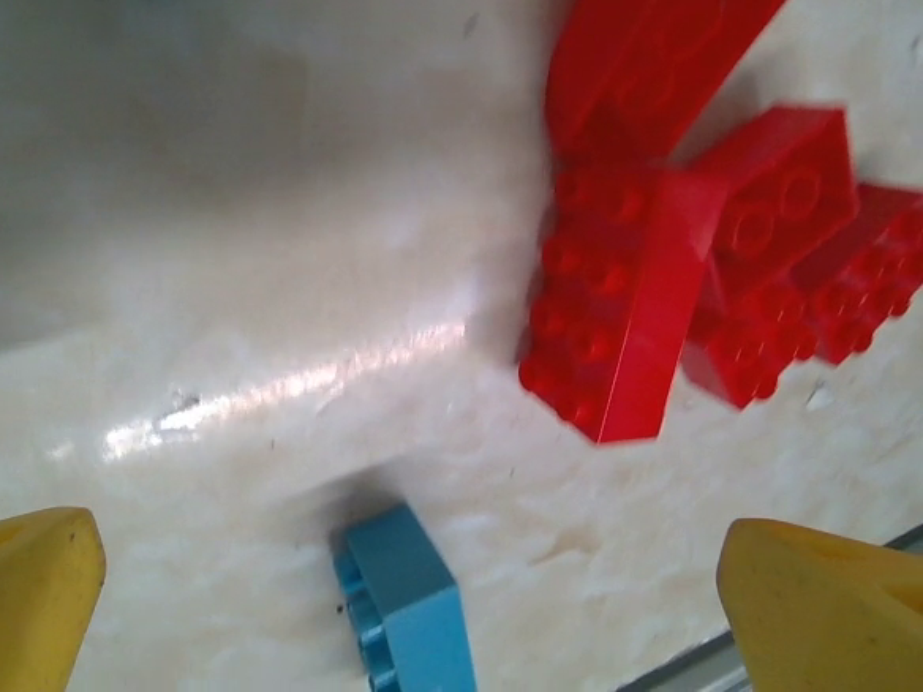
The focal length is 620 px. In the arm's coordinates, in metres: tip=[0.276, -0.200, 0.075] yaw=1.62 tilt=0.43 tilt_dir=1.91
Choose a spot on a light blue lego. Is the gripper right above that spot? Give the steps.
Light blue lego: pixel (405, 609)
Going straight down, the gripper lands at: (308, 386)
Offset right in the image ~ 0.012 m
Offset up in the image ~ -0.045 m
Image right, in the arm's axes = (cos(yaw), sin(yaw)) = (cos(1.62), sin(1.62)) = (-0.049, 0.999)
Image up, in the arm's axes = (-sin(yaw), cos(yaw)) = (-0.999, -0.049)
Move = offset right * image right + offset up * image up = 0.012 * (-0.049, 0.999) + (-0.045) * (-0.999, -0.049) = (0.044, 0.014) m
Target = tip + move = (0.276, -0.200) + (0.044, 0.014) = (0.320, -0.186) m
Distance to move = sqrt(0.044**2 + 0.014**2) = 0.046 m
Lined up (within 0.02 m)? 0.046 >= 0.02, so no
